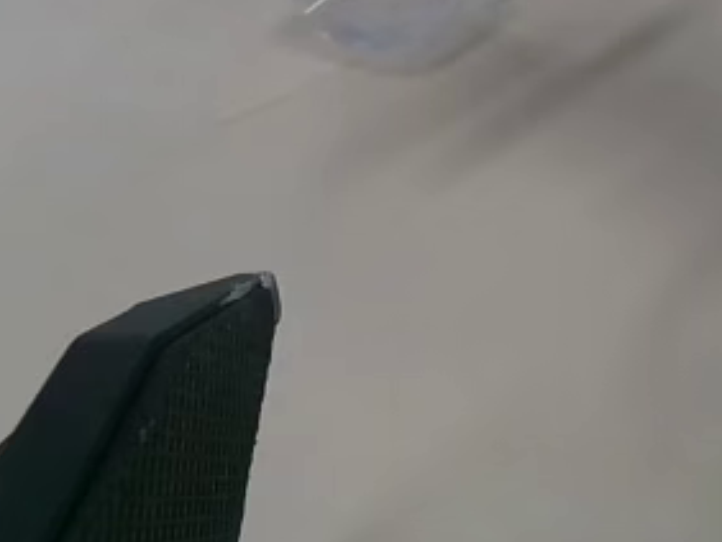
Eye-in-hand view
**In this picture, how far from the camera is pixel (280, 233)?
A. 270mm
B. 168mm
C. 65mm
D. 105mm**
A. 270mm

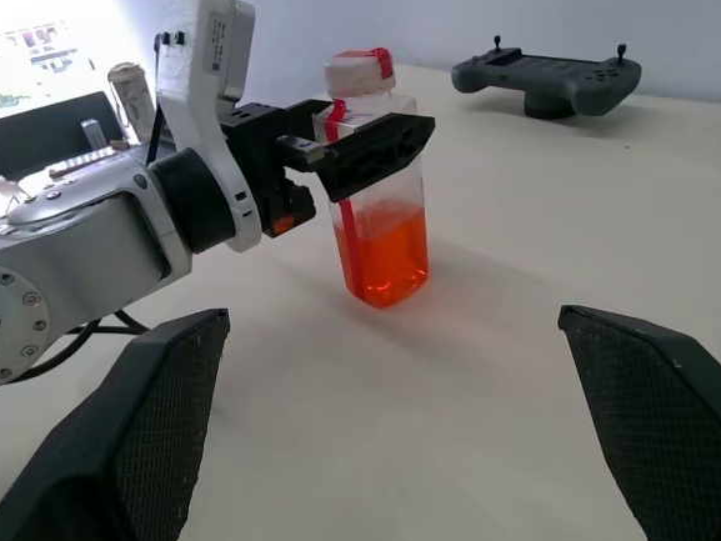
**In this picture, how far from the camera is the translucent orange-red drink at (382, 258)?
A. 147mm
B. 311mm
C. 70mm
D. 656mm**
B. 311mm

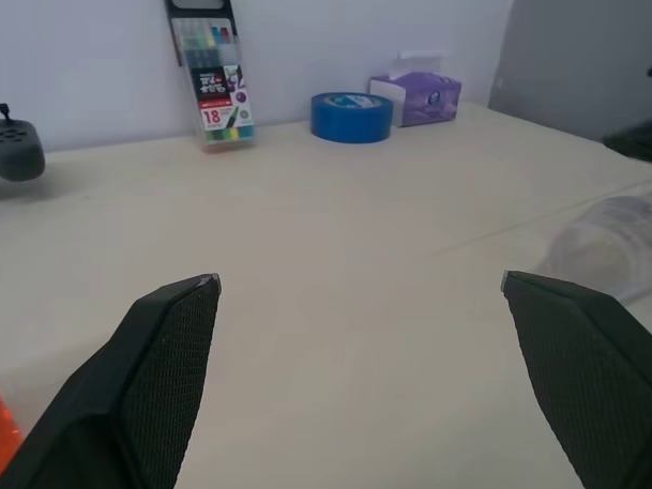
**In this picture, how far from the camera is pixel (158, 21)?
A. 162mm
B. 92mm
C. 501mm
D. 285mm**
C. 501mm

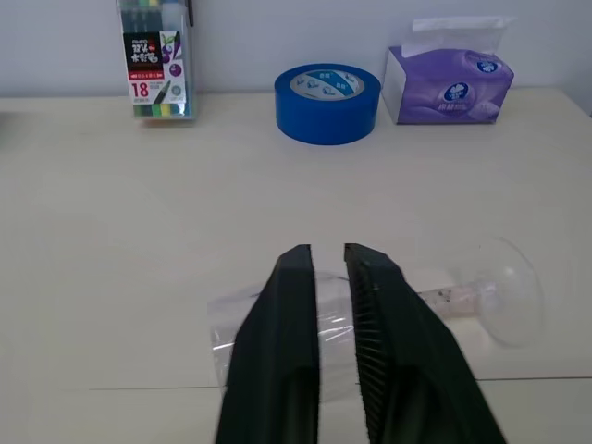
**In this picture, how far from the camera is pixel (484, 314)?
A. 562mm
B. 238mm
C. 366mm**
B. 238mm

